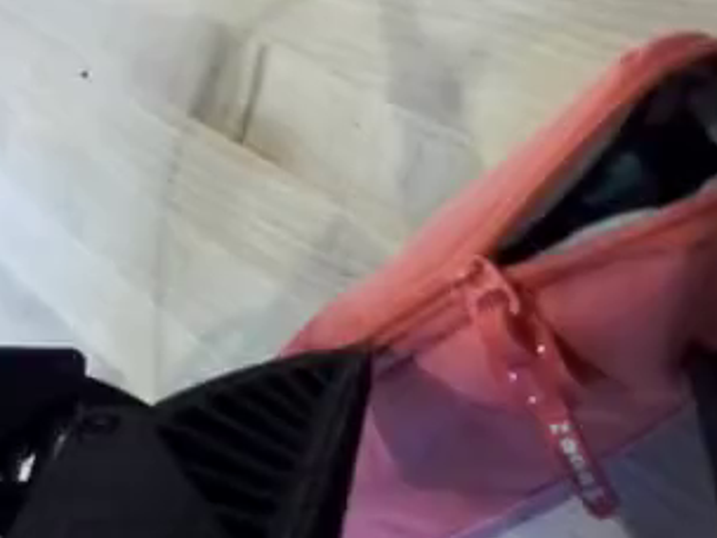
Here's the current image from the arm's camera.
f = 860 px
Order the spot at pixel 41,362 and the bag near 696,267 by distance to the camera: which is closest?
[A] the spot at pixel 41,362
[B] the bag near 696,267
B
